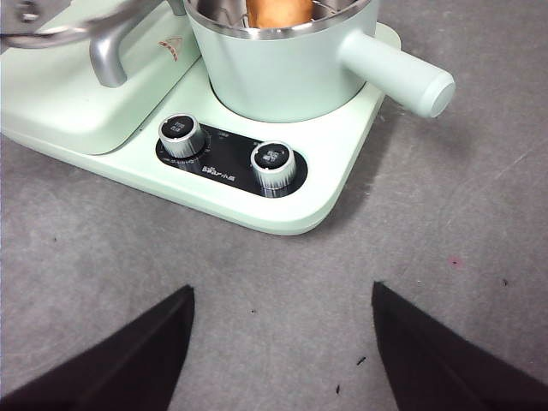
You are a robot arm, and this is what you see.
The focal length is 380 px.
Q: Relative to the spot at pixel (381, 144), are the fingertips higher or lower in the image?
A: In the image, the fingertips appear lower than the spot at pixel (381, 144).
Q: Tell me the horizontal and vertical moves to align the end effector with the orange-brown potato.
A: Move 1.1 centimeters to the left and 10.2 centimeters up.
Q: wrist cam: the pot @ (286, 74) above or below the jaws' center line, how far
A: Jog 5.8 centimeters up.
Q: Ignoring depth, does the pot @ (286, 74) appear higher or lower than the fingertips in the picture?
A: In the picture, the pot @ (286, 74) appears higher than the fingertips.
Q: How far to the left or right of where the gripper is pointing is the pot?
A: Roughly 0.4 centimeters to the right.
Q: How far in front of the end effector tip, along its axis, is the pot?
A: Approx. 20.2 centimeters.
